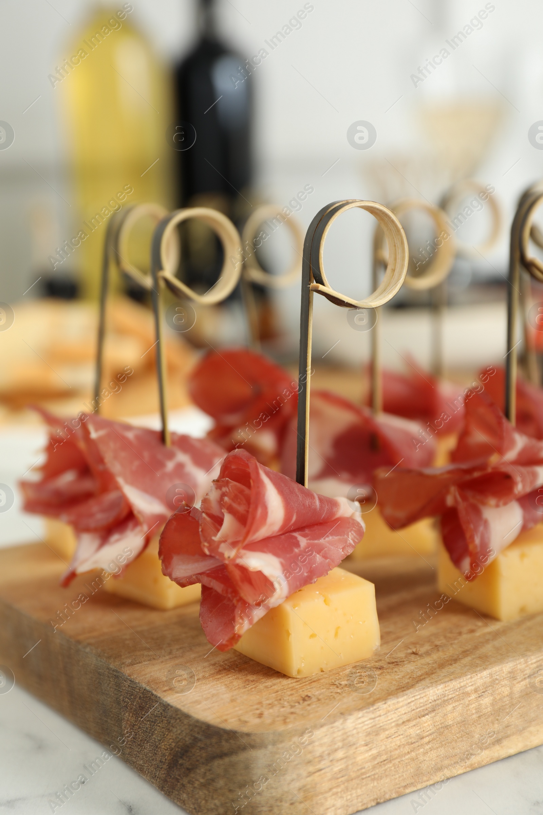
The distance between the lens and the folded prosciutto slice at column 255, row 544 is 24 centimetres.
